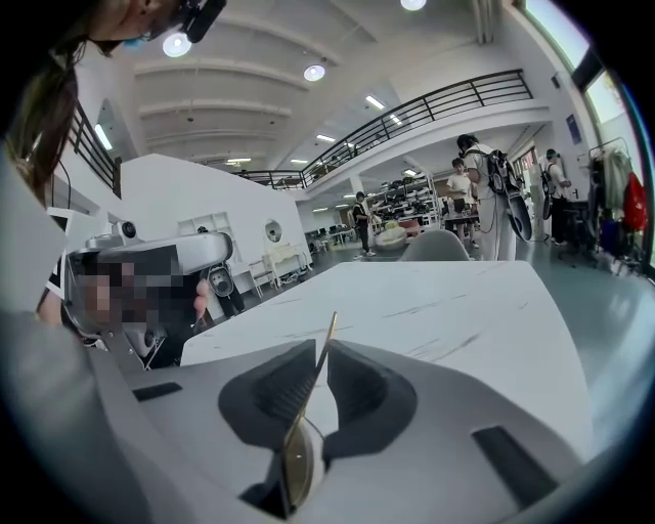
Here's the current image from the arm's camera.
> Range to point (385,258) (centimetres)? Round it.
I'd estimate 329cm.
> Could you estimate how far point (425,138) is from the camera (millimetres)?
I'd estimate 2545mm.
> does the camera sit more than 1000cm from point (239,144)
no
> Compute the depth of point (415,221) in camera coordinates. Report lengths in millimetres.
The camera is 4253mm from point (415,221).
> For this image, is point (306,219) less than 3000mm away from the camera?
no
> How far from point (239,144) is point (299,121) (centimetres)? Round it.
278cm or so.
